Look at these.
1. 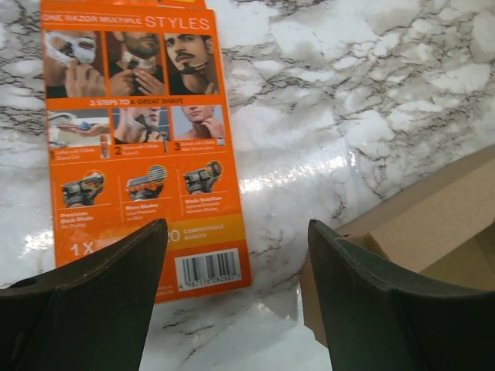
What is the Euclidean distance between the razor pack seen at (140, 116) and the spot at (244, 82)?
Roughly 0.083 m
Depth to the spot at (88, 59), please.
Roughly 0.167 m
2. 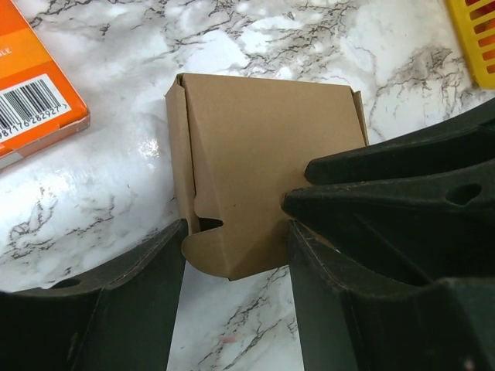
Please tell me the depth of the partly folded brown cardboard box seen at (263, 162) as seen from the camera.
Roughly 0.161 m
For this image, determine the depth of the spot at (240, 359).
Roughly 0.192 m
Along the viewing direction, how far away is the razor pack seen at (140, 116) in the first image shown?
Roughly 0.170 m
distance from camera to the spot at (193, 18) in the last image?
Roughly 0.190 m
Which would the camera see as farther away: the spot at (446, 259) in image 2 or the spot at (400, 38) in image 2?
The spot at (400, 38) in image 2
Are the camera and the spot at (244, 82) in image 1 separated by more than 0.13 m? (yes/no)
Yes
